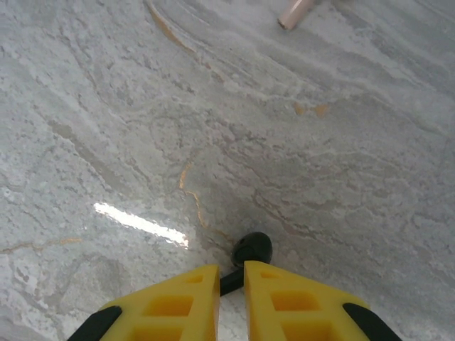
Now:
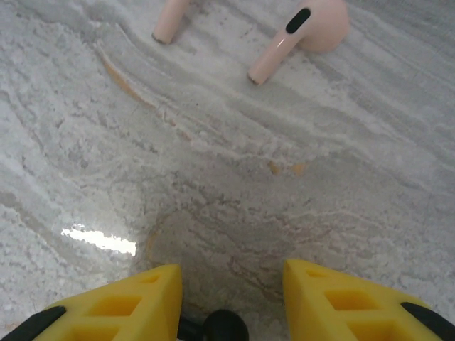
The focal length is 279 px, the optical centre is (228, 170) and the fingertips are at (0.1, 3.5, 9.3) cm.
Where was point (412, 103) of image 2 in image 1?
[434, 49]
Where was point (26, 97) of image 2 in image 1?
[84, 42]
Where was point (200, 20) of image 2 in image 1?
out of view
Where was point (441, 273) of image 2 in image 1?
[453, 215]
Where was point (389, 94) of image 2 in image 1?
[412, 41]
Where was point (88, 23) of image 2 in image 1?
out of view
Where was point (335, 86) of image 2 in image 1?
[360, 33]
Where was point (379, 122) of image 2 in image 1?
[401, 68]
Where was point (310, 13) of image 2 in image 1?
out of view
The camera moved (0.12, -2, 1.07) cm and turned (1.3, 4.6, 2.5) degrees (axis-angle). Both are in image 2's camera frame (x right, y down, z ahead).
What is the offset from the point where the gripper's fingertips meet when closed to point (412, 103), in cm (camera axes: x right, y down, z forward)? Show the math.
In image 1: (434, 49)
Lens distortion: small
Corrected for the turn = (434, 49) rotated by (-1.3, -4.6, -2.5) degrees = (395, 55)
Parallax in y = 55 - 103 = -48 px
Pixels from centre = 55 - 170 = -115 px
Depth = (focal length * move down - pixels from centre * move ahead) / parallax = (279 * (-2) - (-115) * 1.07) / (-48) = (-558 - (-123.05)) / (-48) = -434.95 / (-48) = 9.1 cm
Right of the camera = (x - centre x) * depth / focal length = (412 - 228) * 9.1 / 279 = 6.0 cm
Down from the camera = (y - centre y) * depth / focal length = (103 - 170) * 9.1 / 279 = -2.2 cm
From the fingertips = (right, down, depth) - fingertips = (6.0, -2.2, 9.1) - (0.1, 3.5, 9.3) = (5.9, -5.7, -0.2) cm
Between the fingers? no
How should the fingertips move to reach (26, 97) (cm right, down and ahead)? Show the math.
In image 1: (84, 42)
Lens distortion: small
Corrected for the turn = (84, 42) rotated by (-1.3, -4.6, -2.5) degrees = (50, 51)
Parallax in y = 51 - 97 = -46 px
Pixels from centre = 51 - 170 = -119 px
Depth = (focal length * move down - pixels from centre * move ahead) / parallax = (279 * (-2) - (-119) * 1.07) / (-46) = (-558 - (-127.33)) / (-46) = -430.67 / (-46) = 9.4 cm
Right of the camera = (x - centre x) * depth / focal length = (26 - 228) * 9.4 / 279 = -6.8 cm
Down from the camera = (y - centre y) * depth / focal length = (97 - 170) * 9.4 / 279 = -2.5 cm
From the fingertips = (right, down, depth) - fingertips = (-6.8, -2.5, 9.4) - (0.1, 3.5, 9.3) = (-6.9, -6.0, 0.1) cm
Between the fingers? no
